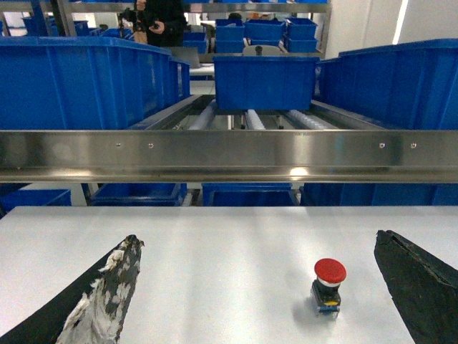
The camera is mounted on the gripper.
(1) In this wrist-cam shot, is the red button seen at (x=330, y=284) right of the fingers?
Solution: Yes.
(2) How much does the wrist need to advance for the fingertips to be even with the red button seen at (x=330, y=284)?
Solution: Approximately 15.7 cm.
